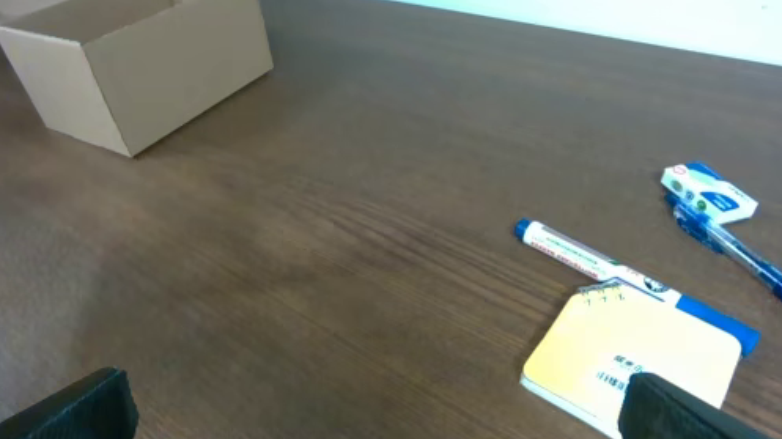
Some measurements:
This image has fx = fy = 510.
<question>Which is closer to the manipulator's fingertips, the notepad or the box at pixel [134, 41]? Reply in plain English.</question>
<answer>Closest is the notepad.</answer>
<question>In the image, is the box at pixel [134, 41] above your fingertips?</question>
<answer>Yes.</answer>
